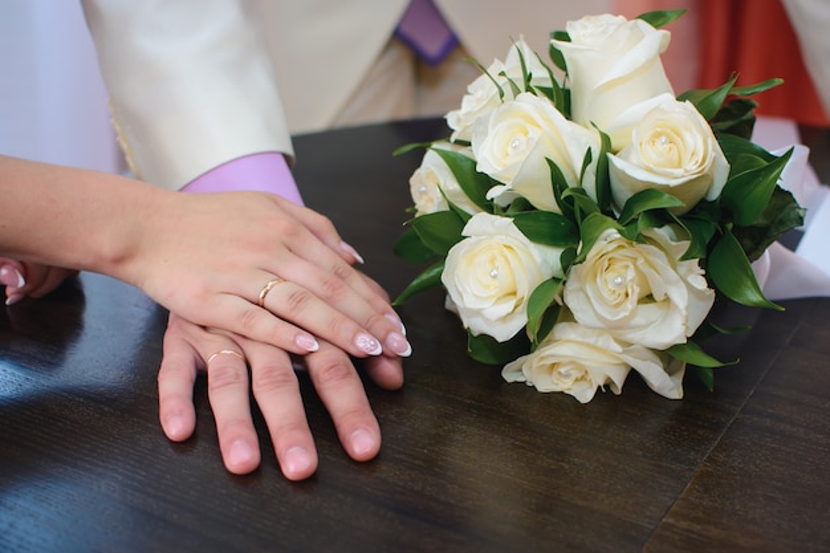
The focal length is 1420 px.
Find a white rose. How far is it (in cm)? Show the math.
Pixel: (592, 365)
Edges: (508, 364), (683, 370)
Apparent size = √((683 - 508)² + (370 - 364)²) = 175 px
True size ≈ 9.8 cm
Depth = focal length · true size / apparent size = 1420 · 9.8 / 175 = 79.5 cm
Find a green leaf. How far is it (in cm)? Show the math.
Pixel: (603, 173)
Edges: (598, 127), (603, 211)
Apparent size = √((603 - 598)² + (211 - 127)²) = 84 px
True size ≈ 4.6 cm
Depth = focal length · true size / apparent size = 1420 · 4.6 / 84 = 77.8 cm
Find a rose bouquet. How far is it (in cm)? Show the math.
Pixel: (594, 210)
Edges: (471, 333), (733, 78)
Apparent size = √((733 - 471)² + (333 - 78)²) = 366 px
True size ≈ 20.2 cm
Depth = focal length · true size / apparent size = 1420 · 20.2 / 366 = 78.4 cm
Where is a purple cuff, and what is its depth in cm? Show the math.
Pixel: (249, 177)
Edges: (182, 188), (293, 177)
Apparent size = √((293 - 182)² + (188 - 177)²) = 112 px
True size ≈ 8.2 cm
Depth = focal length · true size / apparent size = 1420 · 8.2 / 112 = 104.0 cm
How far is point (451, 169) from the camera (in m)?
0.838
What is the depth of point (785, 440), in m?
0.764
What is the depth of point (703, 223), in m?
0.785
